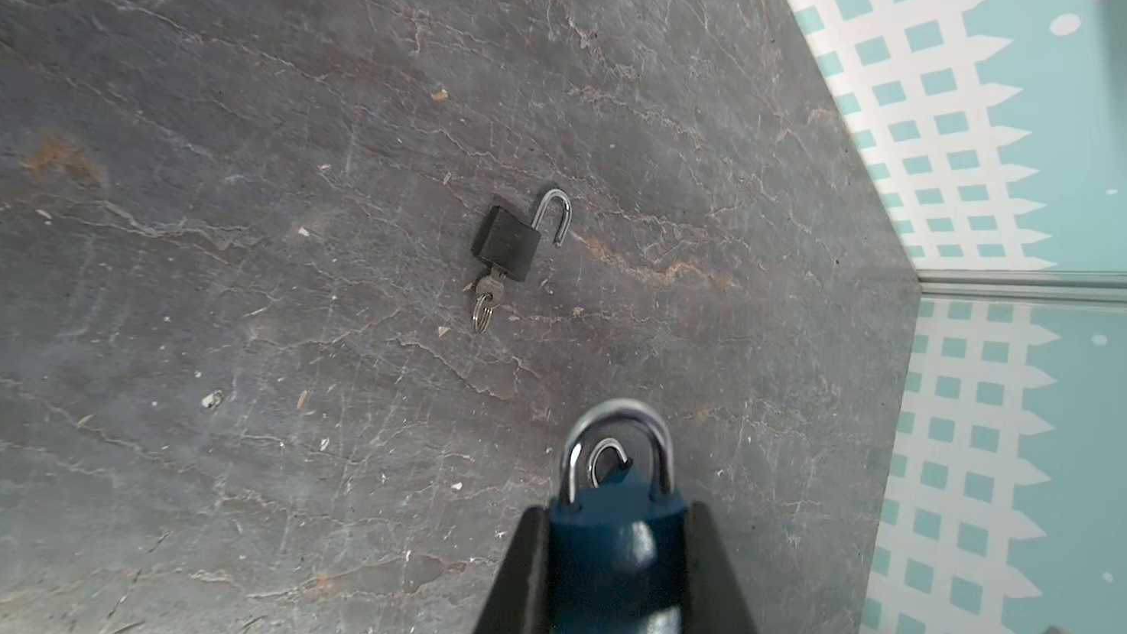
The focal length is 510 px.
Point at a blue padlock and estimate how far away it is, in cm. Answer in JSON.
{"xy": [615, 546], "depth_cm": 8.2}
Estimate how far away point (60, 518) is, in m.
0.170
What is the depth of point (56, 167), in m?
0.170
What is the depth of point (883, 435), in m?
0.673
